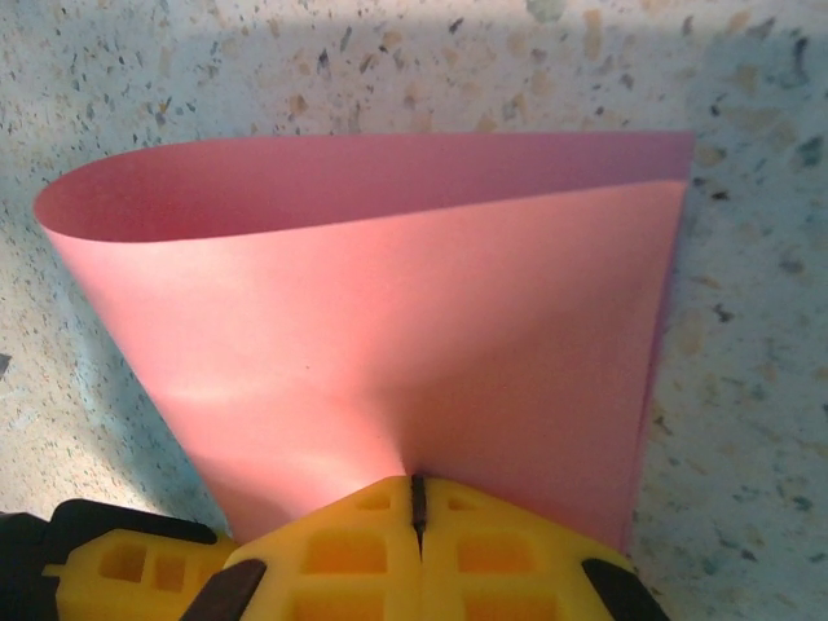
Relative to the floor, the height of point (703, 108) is 0.0 centimeters.
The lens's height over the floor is 6.4 centimeters.
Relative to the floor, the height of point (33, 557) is 4.1 centimeters.
